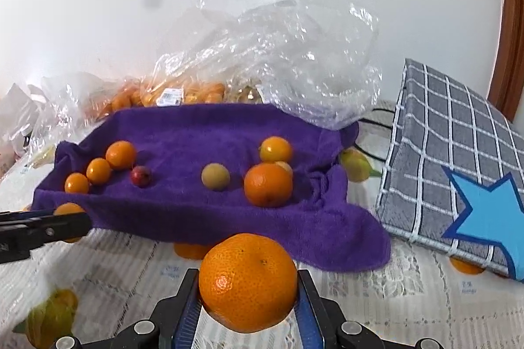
When a scanner sweeps this picture from top to bottom, does it reach the tangerine at [275, 148] later than the orange at [248, 286]? Return JSON. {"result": "no"}
Considering only the yellowish fruit at [214, 176] and the orange at [248, 286], is the yellowish fruit at [214, 176] in the foreground or the background? Return JSON. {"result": "the background"}
Suppose we store range-from-camera for the orange at [248, 286] and the tangerine at [275, 148]. Which gets the maximum of the two ranges, the tangerine at [275, 148] or the orange at [248, 286]? Return JSON. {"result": "the tangerine"}
